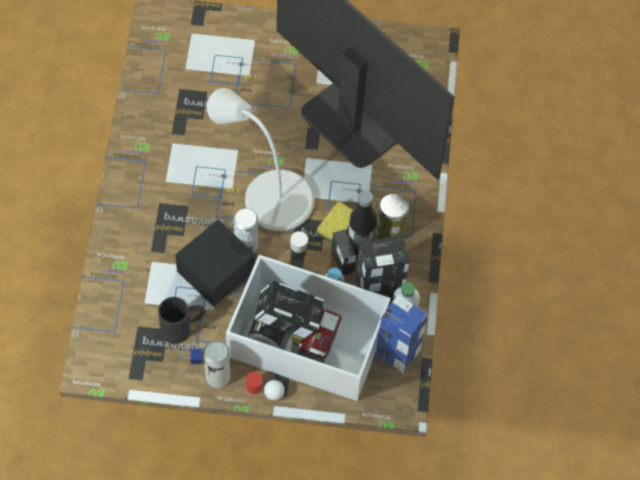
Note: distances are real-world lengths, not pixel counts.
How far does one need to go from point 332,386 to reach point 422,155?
572 mm

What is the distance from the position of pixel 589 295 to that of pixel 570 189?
1.092 feet

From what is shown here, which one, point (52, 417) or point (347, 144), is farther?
point (52, 417)

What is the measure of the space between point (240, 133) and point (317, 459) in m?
0.92

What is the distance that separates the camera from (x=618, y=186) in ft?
15.81

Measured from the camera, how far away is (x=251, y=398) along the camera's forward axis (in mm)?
3688

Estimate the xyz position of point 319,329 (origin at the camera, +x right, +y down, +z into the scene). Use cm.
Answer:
(-0.1, 19.1, 365.5)

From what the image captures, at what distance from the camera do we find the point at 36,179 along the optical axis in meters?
4.77

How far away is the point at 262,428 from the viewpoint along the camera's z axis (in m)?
4.44

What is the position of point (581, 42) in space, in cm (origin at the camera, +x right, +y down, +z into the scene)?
(77.0, -58.1, 505.0)

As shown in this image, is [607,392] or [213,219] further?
[607,392]

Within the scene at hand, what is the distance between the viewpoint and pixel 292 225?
387.5 cm

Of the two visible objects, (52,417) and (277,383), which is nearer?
(277,383)

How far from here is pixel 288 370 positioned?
12.078ft

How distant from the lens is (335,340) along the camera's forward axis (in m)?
3.76

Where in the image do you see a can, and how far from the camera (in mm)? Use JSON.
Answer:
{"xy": [392, 216], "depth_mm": 3773}

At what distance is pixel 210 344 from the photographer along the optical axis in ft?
11.81

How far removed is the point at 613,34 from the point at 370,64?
1.51 metres
